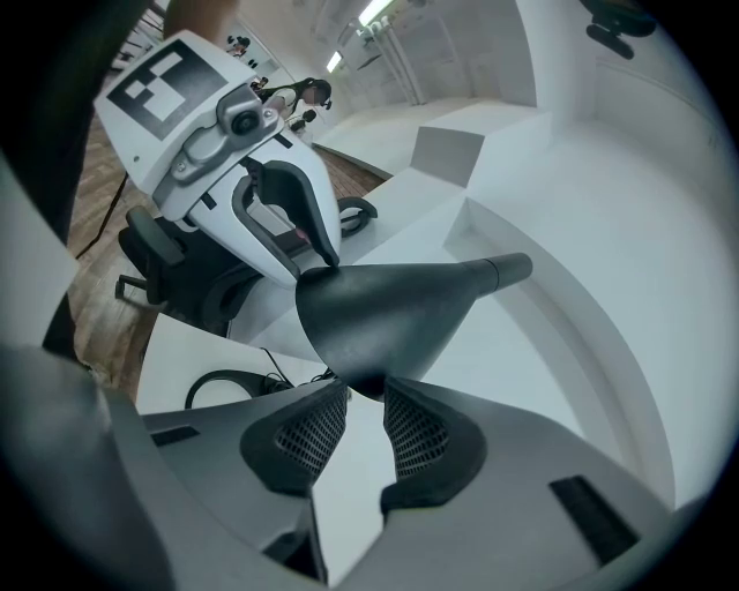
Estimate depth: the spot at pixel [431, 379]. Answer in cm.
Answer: 49.7 centimetres or so.
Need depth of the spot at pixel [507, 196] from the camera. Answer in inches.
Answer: Approximately 18.5 inches.
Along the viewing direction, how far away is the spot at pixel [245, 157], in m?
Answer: The camera is 0.083 metres from the spot at pixel [245, 157].
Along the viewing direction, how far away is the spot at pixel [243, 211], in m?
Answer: 0.091 metres.
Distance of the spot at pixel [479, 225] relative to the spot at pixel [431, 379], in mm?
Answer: It comes to 596 millimetres.
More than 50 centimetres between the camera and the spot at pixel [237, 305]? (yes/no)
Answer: yes
